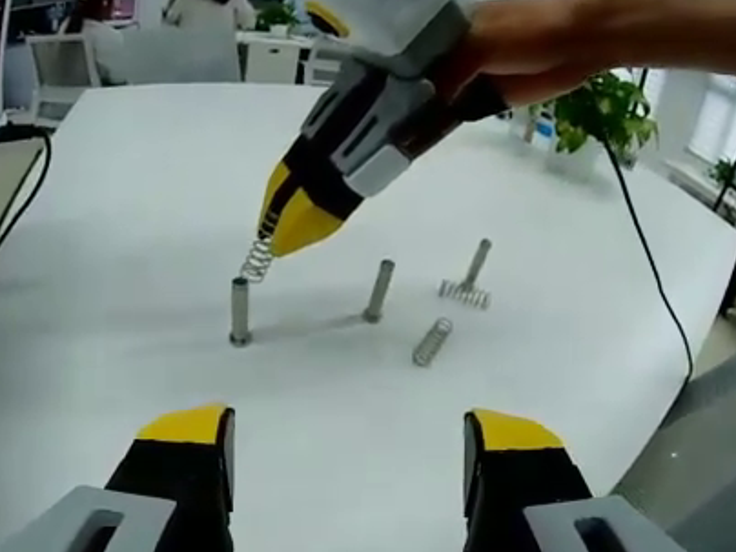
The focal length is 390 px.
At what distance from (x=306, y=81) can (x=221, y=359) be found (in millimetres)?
2990

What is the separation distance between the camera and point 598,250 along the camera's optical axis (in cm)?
55.3

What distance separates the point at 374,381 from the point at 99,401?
0.197 m

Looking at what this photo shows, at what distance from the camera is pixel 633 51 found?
0.150 metres

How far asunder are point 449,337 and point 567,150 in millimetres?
740

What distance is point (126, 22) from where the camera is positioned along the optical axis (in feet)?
7.086

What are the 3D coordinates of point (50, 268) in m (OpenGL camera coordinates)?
(-0.299, -0.002, -0.272)

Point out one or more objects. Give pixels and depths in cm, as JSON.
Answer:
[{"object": "held spring", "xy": [255, 263], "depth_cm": 23.7}]

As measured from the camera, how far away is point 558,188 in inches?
30.24

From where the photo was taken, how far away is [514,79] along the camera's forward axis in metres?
0.188

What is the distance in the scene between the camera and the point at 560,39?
15.3 cm

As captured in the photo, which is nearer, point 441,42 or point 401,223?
point 441,42

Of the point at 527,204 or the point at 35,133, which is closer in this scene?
the point at 35,133

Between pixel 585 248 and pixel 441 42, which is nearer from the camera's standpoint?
pixel 441 42

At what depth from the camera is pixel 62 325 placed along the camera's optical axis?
234 millimetres

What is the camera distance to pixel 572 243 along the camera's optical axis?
0.550 m

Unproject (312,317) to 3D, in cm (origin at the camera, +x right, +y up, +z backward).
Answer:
(-4.6, -3.5, -31.6)

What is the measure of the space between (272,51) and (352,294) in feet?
9.299
